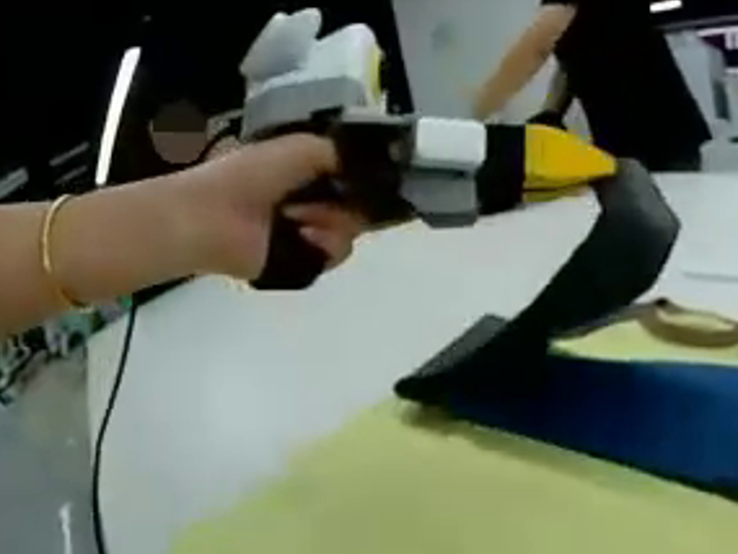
Find the real distance, not the image one, between the spot at pixel [179, 223] and the spot at pixel [296, 322].
53.4 cm
Which is at a greater distance from the camera, the spot at pixel [423, 91] or the spot at pixel [469, 252]?
the spot at pixel [423, 91]
Please tell me the depth of the spot at pixel [296, 322] as seen from the camera.
77.7 cm
need distance the spot at pixel [229, 387] to the spot at pixel [490, 521]
43.9 cm
Taking 50 cm as the threshold, is the spot at pixel [392, 296] beyond it from the camera? Write 1 for yes and 0 for no.
1
